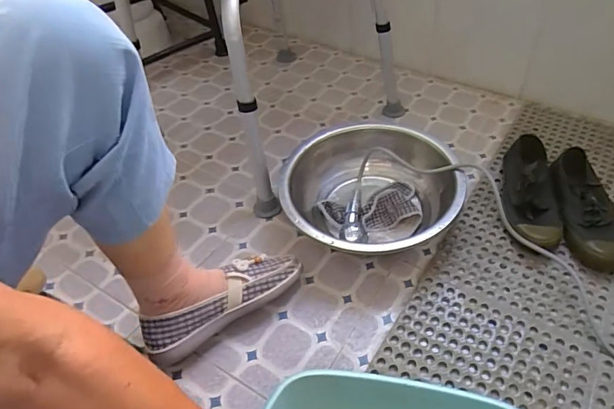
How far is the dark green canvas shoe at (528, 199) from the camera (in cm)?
81.4
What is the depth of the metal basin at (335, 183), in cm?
80.8
